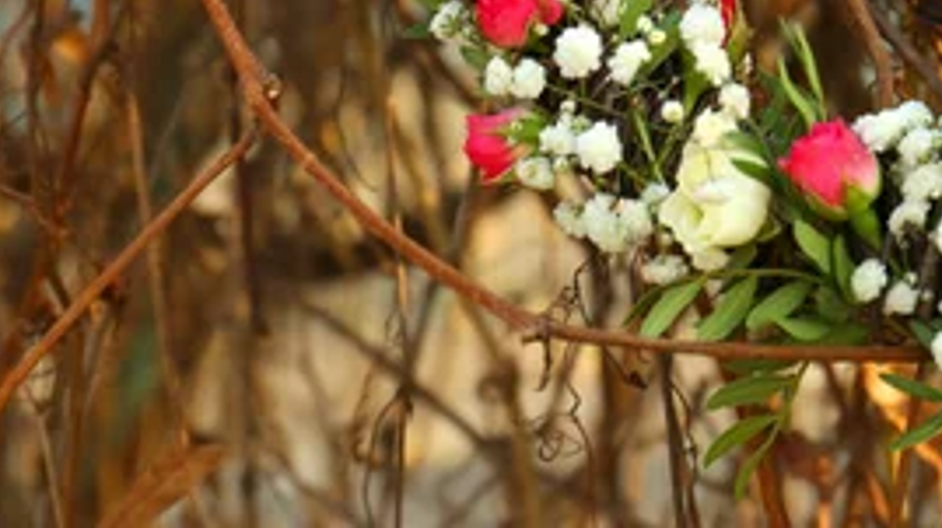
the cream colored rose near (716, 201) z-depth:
97.5 centimeters
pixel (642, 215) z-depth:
99.1 centimeters
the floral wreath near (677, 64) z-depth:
100.8 centimeters
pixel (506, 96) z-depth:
101.4 centimeters
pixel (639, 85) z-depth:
99.8 centimeters
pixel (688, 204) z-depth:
97.9 centimeters
